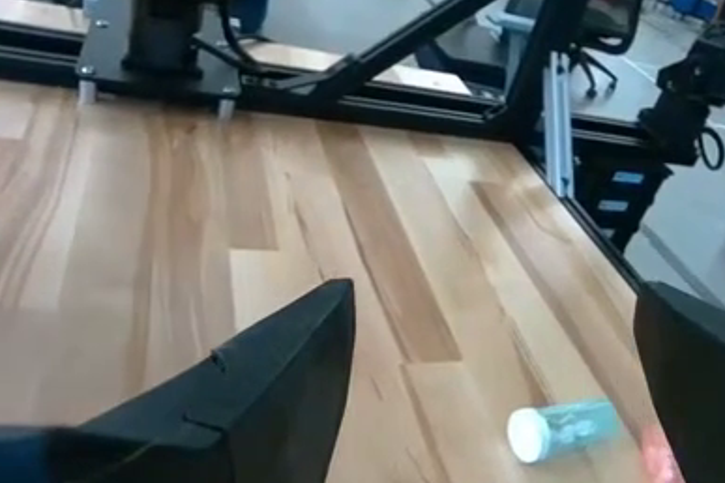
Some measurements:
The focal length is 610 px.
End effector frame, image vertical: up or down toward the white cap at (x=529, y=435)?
down
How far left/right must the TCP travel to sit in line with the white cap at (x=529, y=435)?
3.1 cm to the right
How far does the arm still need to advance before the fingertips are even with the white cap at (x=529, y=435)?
16.5 cm
